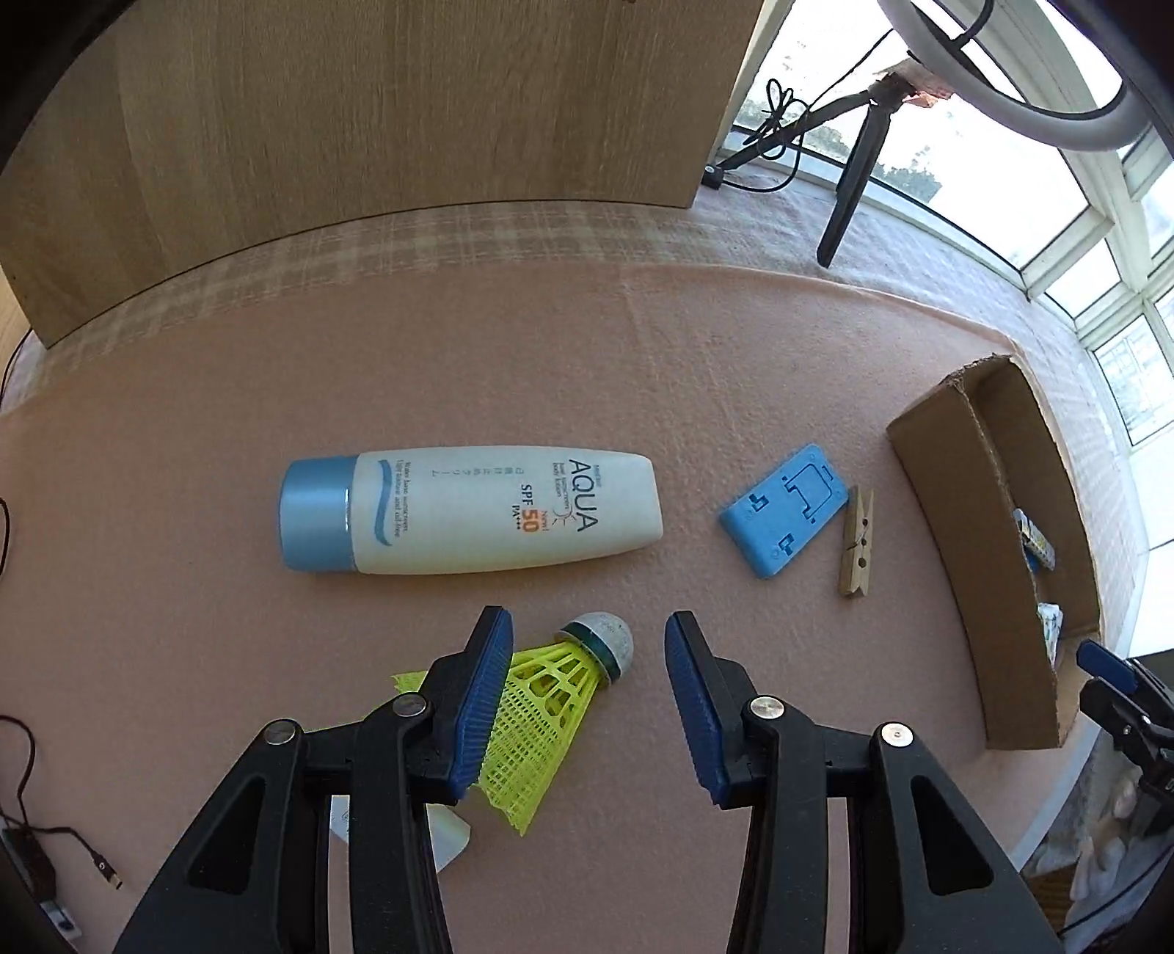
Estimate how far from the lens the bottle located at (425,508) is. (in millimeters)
143 mm
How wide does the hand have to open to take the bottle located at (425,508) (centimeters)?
4 cm
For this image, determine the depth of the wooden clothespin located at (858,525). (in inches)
8 in
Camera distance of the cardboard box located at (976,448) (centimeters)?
18 cm
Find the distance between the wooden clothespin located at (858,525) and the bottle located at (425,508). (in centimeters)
20 cm
